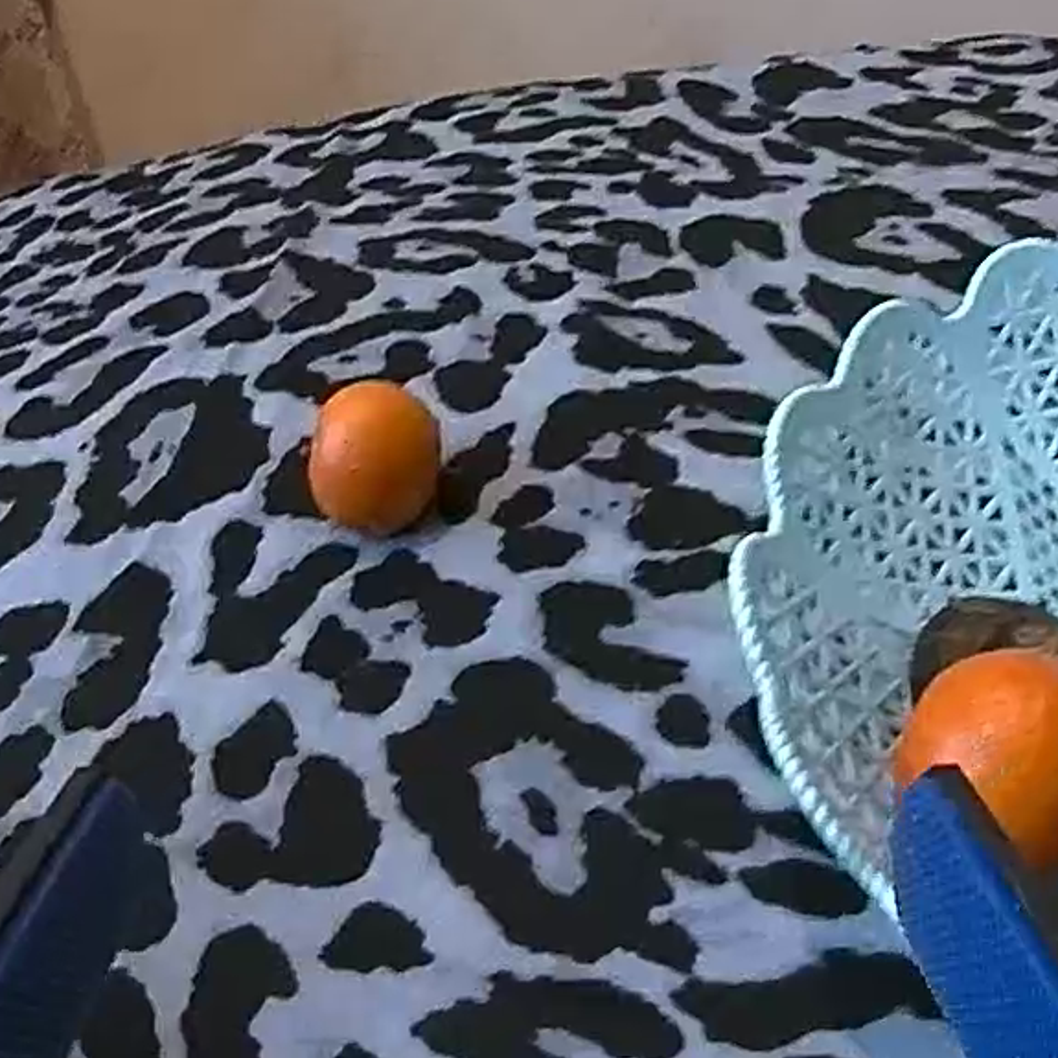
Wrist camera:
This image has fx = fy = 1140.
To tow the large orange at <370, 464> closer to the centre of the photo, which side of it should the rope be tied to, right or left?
right
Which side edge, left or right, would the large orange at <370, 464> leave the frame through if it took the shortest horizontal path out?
left
